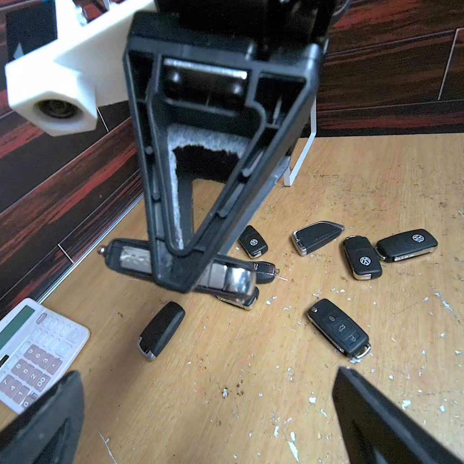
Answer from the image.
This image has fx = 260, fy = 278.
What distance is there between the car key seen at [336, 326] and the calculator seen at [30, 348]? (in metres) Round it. 0.42 metres
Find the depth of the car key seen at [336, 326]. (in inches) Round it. 11 inches
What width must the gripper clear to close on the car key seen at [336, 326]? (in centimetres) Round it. 3 centimetres
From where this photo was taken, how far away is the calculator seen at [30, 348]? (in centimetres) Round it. 38 centimetres
